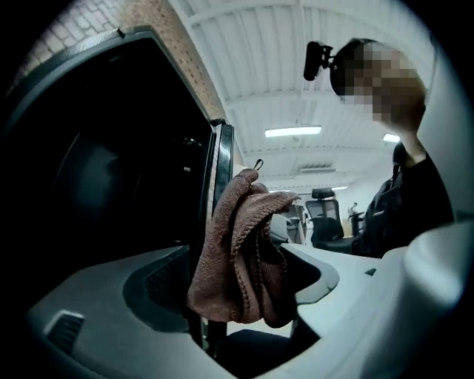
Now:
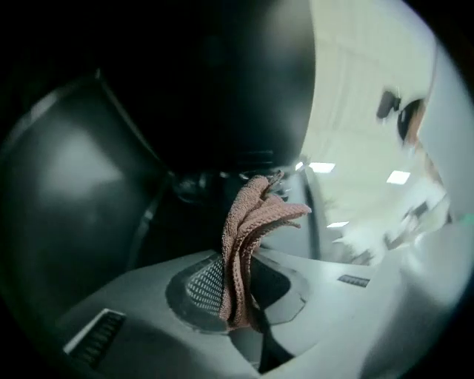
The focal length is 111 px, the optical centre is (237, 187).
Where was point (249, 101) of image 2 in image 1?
[155, 107]
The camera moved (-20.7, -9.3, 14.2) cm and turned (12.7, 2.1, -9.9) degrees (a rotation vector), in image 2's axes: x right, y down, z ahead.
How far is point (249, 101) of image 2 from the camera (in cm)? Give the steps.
Match in image 1: (155, 107)
Lens distortion: too large to triangulate
Depth by eye ~ 11.6 cm
